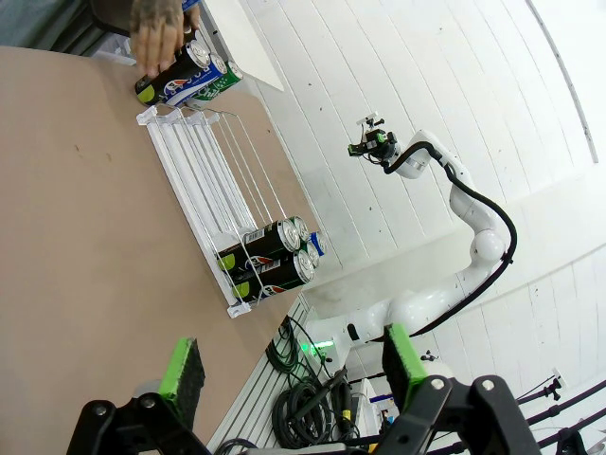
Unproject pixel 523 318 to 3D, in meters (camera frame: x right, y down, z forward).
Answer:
(1.691, 0.657, 2.193)

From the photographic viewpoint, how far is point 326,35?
1.810 m

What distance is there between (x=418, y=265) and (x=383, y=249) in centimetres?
25.9

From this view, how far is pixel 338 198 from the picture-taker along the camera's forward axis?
2.137m

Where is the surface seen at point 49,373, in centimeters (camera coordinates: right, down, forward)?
(-24.2, 13.6, 24.6)

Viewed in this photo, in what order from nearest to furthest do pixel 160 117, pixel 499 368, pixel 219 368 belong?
pixel 219 368 < pixel 160 117 < pixel 499 368

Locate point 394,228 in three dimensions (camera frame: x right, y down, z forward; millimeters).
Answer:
(582, -20, 2117)

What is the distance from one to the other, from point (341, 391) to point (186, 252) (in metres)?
0.921

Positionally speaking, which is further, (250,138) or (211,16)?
(211,16)

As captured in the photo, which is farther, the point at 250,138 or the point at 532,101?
the point at 532,101

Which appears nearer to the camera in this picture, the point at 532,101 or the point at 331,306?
the point at 532,101

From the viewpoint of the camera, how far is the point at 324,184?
2128 mm

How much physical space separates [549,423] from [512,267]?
1.657 metres

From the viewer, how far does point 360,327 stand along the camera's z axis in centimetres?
105.3

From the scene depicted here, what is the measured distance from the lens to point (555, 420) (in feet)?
7.035

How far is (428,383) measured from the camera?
98 mm

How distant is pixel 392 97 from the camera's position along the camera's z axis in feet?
6.119

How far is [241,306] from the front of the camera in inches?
22.21

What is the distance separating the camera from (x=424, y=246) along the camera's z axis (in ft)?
6.904

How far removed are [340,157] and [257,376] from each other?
1.528m

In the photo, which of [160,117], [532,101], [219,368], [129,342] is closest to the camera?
[129,342]

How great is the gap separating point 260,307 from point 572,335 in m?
2.839

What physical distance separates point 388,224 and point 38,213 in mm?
2002
